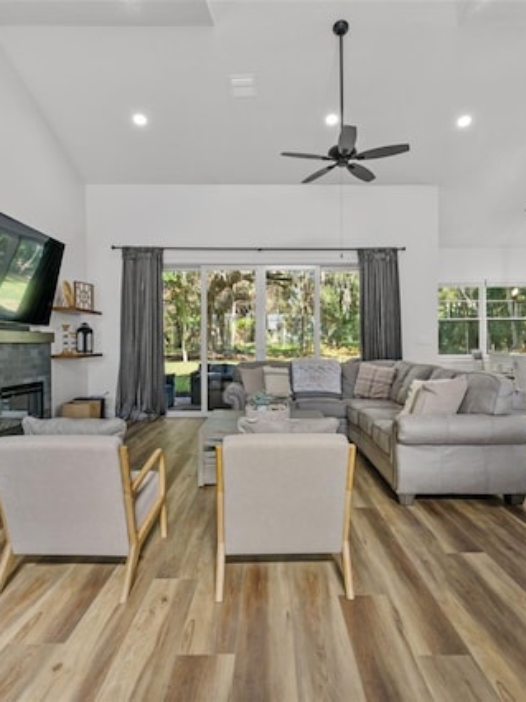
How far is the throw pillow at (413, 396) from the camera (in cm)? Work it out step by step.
Edges: (418, 379), (404, 414)
Real size ~ 28.8 cm
Size in pixels = sqrt((418 - 404)**2 + (414 - 379)**2) = 38 px
Focal length ~ 440 px
Distance = focal length * real size / size in pixels = 440 * 28.8 / 38 = 333.5 cm
